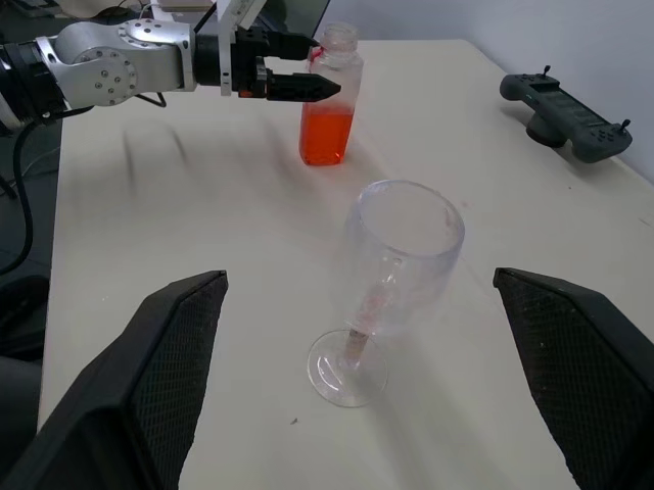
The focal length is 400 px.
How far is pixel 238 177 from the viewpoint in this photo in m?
0.47

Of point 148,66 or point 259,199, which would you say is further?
point 259,199

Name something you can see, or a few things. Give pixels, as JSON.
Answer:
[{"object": "wine glass", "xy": [394, 272]}]

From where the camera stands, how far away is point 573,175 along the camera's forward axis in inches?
22.67

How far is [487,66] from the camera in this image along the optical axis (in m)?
0.79

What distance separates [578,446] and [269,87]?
0.38m

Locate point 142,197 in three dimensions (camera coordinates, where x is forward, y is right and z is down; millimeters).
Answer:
(423, -189, -51)

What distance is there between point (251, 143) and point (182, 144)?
0.277 feet

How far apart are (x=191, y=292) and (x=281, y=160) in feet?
1.42

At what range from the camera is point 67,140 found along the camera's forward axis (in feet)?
1.54

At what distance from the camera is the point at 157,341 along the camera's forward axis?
6.6 centimetres

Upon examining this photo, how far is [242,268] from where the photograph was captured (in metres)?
0.38

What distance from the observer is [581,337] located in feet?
0.23

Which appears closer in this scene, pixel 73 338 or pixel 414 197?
pixel 414 197

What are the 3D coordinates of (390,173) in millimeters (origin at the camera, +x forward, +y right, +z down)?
(513, 88, -93)

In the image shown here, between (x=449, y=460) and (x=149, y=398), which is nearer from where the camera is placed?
(x=149, y=398)

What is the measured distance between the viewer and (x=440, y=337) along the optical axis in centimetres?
36.0

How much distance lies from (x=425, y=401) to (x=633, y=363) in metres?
0.28
